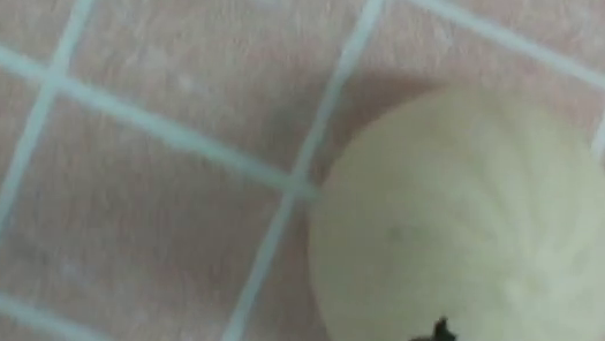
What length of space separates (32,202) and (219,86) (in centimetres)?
4.2

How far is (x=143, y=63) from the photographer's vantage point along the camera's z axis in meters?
0.198

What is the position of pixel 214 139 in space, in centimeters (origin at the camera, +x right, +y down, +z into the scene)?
(-1.7, -0.6, 20.1)

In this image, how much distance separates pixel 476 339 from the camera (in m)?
0.176

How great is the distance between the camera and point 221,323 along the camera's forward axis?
0.203m

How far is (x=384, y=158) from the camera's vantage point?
0.171m

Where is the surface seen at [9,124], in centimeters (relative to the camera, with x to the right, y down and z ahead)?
(-5.6, -0.9, 19.5)

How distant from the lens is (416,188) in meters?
0.168

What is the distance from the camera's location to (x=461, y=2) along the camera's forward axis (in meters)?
0.207

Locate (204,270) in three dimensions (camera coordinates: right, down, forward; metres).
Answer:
(-0.019, 0.019, 0.202)

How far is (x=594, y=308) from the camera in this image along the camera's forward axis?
0.181 meters

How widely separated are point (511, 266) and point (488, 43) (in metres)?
0.055

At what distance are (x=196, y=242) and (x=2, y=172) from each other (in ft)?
0.130

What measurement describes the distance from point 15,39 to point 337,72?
6.2 cm

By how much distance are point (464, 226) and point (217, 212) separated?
0.054m

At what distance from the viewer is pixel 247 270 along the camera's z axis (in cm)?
20.3

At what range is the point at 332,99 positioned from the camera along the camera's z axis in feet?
0.670
